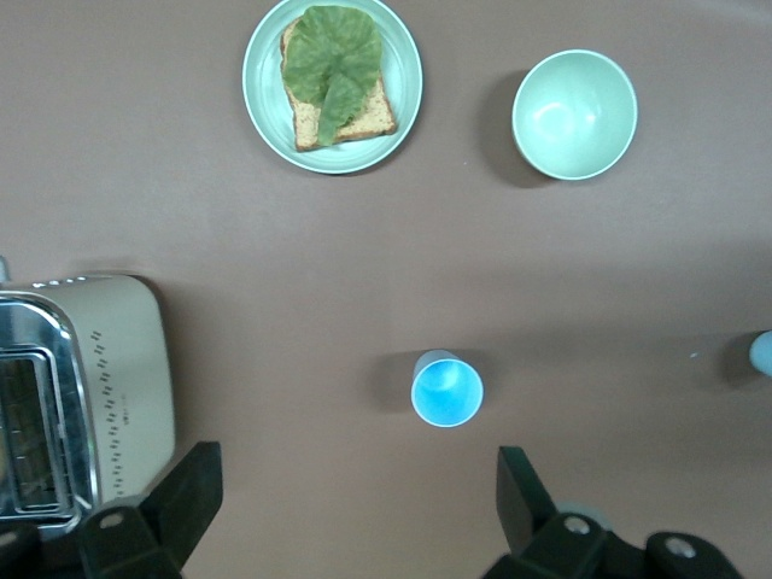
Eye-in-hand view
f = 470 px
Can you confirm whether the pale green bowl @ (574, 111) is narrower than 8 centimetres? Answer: No
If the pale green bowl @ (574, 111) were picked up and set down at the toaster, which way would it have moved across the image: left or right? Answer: Left
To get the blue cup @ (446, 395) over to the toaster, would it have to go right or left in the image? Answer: Left
